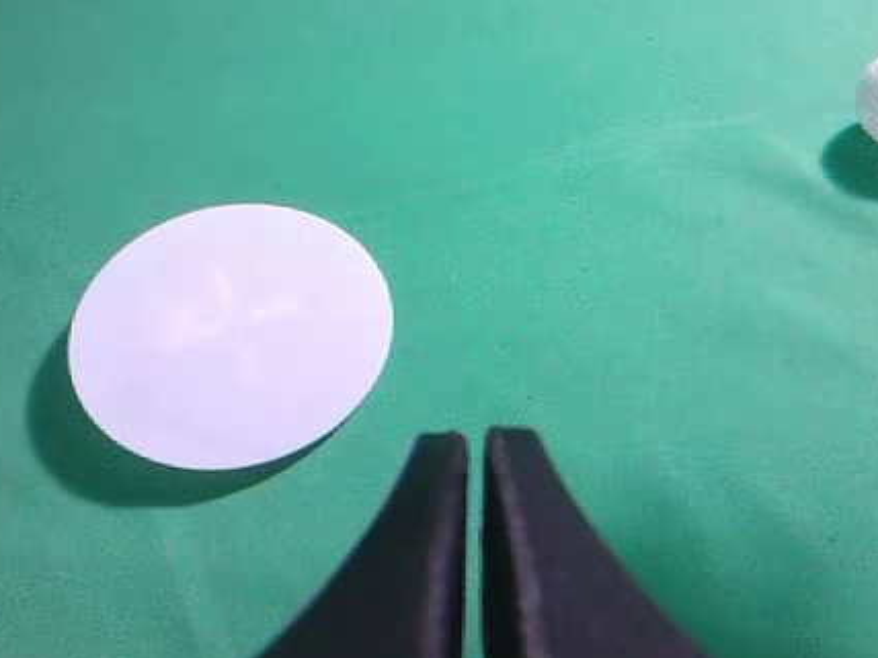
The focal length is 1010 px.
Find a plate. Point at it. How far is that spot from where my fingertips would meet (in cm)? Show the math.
Where the fingertips would meet: pixel (480, 506), depth ≈ 12.0 cm
Plate: pixel (230, 335), depth ≈ 37.8 cm
Forward = object depth - fingertip depth = 37.8 - 12.0 = 25.8 cm
Right of the fingertips ≈ -8.9 cm
Down from the fingertips ≈ 0.3 cm
Straight-line distance = √(forward² + right² + down²) = √(25.8² + (-8.9)² + 0.3²) = 27.3 cm
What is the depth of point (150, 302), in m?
0.387
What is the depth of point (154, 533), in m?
0.337
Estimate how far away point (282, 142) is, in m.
0.452
